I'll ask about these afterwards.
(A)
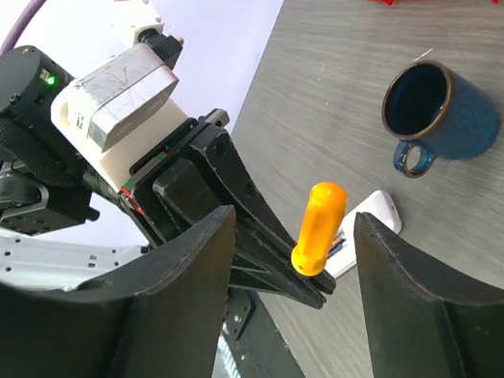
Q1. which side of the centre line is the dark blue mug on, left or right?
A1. Right.

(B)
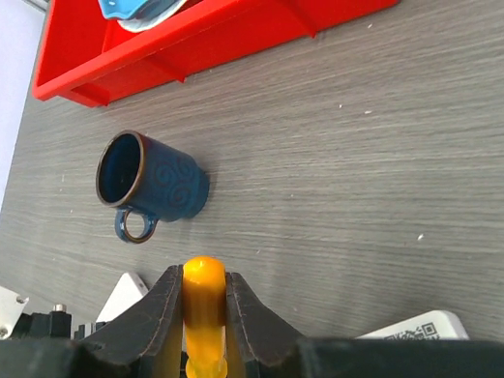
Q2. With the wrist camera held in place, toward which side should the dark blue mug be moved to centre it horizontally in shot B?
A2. Right.

